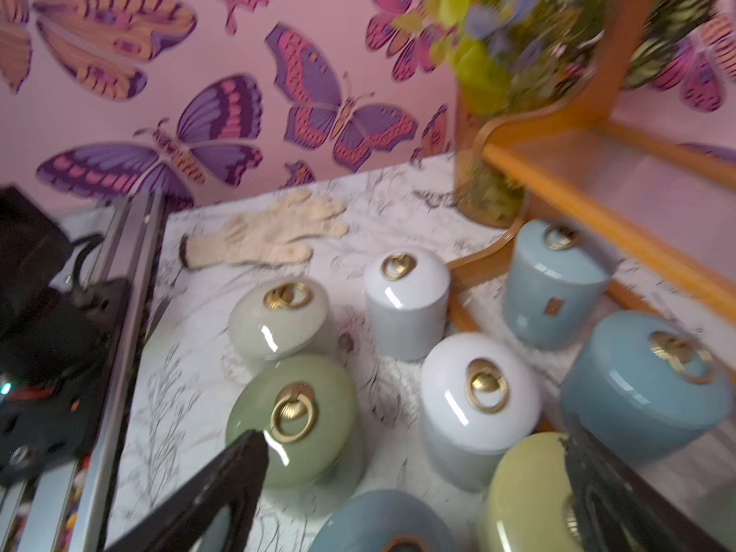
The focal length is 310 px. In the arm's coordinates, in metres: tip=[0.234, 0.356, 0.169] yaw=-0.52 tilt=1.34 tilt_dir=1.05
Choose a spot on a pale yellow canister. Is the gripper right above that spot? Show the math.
Pale yellow canister: pixel (519, 493)
Going straight down, the gripper lands at: (414, 520)
Gap right in the picture ≈ 0.049 m
Gap up in the picture ≈ 0.009 m
Picture right, in the arm's axes = (cos(yaw), sin(yaw)) = (cos(-0.52), sin(-0.52)) = (0.868, -0.497)
Picture up, in the arm's axes = (-sin(yaw), cos(yaw)) = (0.497, 0.868)
Move = gap right × picture right + gap up × picture up = 0.049 × (0.868, -0.497) + 0.009 × (0.497, 0.868) = (0.047, -0.017) m
Target = tip + move = (0.234, 0.356) + (0.047, -0.017) = (0.281, 0.339) m
Length of the move = √(0.047² + (-0.017)²) = 0.050 m
Lined up (within 0.02 m)? 0.050 ≥ 0.02, so no
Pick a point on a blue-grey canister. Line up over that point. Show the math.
Blue-grey canister: pixel (376, 520)
Going straight down, the gripper lands at: (414, 520)
Gap right in the picture ≈ -0.017 m
Gap up in the picture ≈ -0.001 m
Picture right, in the arm's axes = (cos(yaw), sin(yaw)) = (cos(-0.52), sin(-0.52)) = (0.868, -0.497)
Picture up, in the arm's axes = (-sin(yaw), cos(yaw)) = (0.497, 0.868)
Move = gap right × picture right + gap up × picture up = -0.017 × (0.868, -0.497) + (-0.001) × (0.497, 0.868) = (-0.015, 0.008) m
Target = tip + move = (0.234, 0.356) + (-0.015, 0.008) = (0.219, 0.364) m
Length of the move = √((-0.015)² + 0.008²) = 0.017 m
Lined up already (within 0.02 m)? 0.017 < 0.02, so yes
